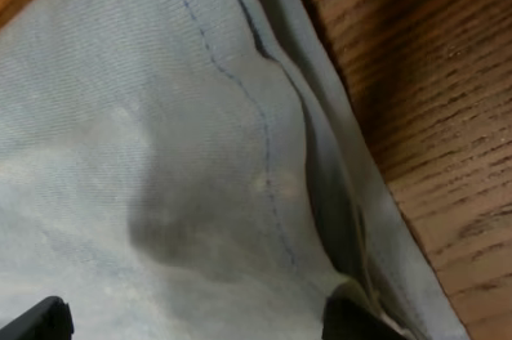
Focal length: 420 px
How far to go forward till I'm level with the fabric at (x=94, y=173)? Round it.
That'd be 4 centimetres.

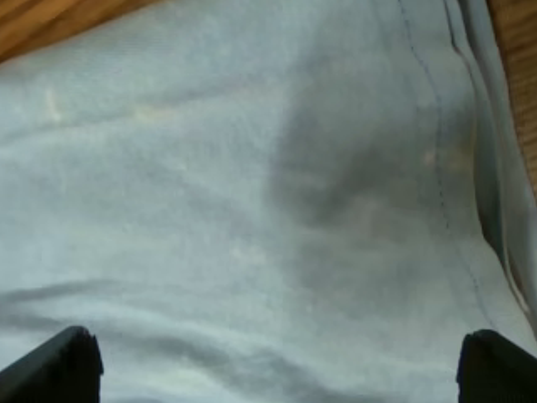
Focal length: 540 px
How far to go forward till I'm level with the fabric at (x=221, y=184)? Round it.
That'd be 9 centimetres.

